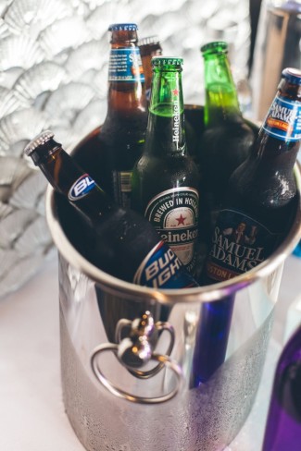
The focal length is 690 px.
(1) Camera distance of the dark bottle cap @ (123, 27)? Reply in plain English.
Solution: From the lens, the dark bottle cap @ (123, 27) is about 62.8 centimeters away.
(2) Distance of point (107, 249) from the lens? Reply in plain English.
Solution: Point (107, 249) lies at roughly 57.8 centimeters from the camera.
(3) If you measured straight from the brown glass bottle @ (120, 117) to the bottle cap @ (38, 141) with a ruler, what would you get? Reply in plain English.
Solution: Taking depth into account, the brown glass bottle @ (120, 117) and the bottle cap @ (38, 141) are 10.9 centimeters apart.
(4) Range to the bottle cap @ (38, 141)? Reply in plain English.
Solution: In camera coordinates, the bottle cap @ (38, 141) has a depth of 58.5 centimeters.
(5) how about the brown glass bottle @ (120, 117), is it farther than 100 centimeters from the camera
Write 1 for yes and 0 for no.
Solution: 0
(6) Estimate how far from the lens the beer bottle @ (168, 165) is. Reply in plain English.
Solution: The estimated depth of the beer bottle @ (168, 165) from the camera is 61.5 centimeters.
